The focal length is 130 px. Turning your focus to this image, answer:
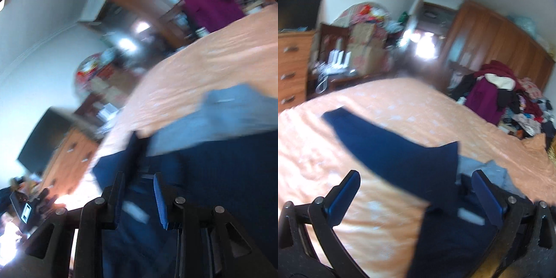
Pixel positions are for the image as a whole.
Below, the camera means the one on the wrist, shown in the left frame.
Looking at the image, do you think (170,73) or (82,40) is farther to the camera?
(82,40)

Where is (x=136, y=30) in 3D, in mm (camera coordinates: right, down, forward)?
(-46, -1999, 1823)

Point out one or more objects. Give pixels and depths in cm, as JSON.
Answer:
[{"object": "grey yoke", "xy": [235, 115], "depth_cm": 18.1}]

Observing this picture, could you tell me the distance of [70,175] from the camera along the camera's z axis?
3.951ft

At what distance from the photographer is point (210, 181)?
16.1cm

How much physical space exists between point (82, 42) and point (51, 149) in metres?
1.98

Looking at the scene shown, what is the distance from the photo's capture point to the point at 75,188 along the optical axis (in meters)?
1.20

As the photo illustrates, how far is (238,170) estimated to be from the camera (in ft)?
0.45

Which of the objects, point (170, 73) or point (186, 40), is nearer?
point (170, 73)

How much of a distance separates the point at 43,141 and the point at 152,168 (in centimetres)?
156.5

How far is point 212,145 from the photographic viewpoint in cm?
19.4

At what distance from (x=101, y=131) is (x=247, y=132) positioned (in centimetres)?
151.4

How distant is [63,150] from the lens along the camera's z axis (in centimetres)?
122.0

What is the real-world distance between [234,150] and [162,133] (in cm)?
19.8

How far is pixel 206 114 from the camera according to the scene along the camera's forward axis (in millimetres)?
244

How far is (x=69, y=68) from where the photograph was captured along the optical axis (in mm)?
1637

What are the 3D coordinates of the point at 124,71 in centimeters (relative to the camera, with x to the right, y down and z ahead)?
(-20.1, -93.8, 166.4)

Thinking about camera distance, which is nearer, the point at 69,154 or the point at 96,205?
the point at 96,205
